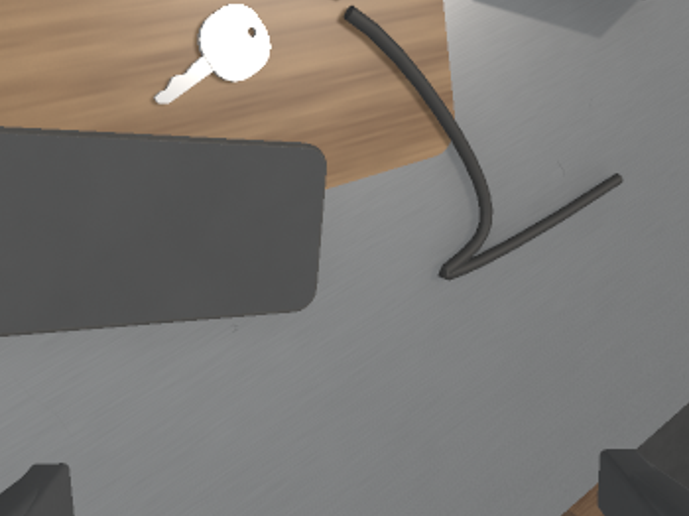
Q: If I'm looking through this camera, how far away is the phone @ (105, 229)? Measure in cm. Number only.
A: 24.9
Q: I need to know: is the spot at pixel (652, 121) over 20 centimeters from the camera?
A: yes
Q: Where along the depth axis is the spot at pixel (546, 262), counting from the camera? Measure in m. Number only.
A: 0.387
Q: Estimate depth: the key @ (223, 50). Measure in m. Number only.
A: 0.260
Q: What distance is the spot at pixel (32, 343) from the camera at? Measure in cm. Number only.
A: 25.5
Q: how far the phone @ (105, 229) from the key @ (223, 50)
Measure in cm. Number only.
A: 8.3
